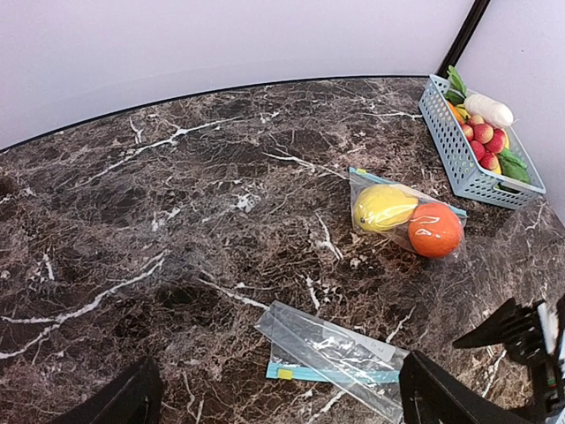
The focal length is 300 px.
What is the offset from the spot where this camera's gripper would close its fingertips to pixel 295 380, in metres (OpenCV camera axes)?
(0.018, 0.117, 0.186)

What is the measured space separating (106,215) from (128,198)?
3.8 centimetres

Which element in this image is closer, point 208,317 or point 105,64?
point 208,317

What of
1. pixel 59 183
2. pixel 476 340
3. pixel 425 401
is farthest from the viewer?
pixel 59 183

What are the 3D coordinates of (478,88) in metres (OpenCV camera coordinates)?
(0.606, -0.370, 0.707)

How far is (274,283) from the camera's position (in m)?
0.335

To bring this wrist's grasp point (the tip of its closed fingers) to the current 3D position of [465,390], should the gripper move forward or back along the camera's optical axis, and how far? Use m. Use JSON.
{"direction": "back", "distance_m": 0.032}

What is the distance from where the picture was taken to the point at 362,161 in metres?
0.471

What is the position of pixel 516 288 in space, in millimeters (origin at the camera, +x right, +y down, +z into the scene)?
(403, 125, 384)

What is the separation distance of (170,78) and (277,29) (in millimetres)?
213

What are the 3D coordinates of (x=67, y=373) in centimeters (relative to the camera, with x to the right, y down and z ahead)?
(-21.7, 16.7, 23.4)

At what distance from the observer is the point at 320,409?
0.264 metres

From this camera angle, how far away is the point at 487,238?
1.417 ft

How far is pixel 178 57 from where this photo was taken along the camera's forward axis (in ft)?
1.483

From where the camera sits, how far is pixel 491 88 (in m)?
0.668

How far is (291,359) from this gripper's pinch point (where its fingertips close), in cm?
21.7

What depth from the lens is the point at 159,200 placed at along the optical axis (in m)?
0.369

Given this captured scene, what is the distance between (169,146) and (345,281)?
1.016ft

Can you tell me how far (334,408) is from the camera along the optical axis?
10.47 inches

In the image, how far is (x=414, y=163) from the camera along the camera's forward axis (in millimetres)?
495

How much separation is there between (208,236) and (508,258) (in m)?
0.494

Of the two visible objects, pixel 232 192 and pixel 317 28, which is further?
pixel 317 28

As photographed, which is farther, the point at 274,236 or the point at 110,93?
the point at 110,93

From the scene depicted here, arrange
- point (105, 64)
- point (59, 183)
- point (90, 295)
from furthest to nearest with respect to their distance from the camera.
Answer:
point (105, 64)
point (59, 183)
point (90, 295)

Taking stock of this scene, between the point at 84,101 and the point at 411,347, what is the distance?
613mm

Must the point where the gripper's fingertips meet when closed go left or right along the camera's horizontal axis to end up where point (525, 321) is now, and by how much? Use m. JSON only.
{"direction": "right", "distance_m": 0.159}

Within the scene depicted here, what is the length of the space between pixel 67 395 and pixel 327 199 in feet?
1.321
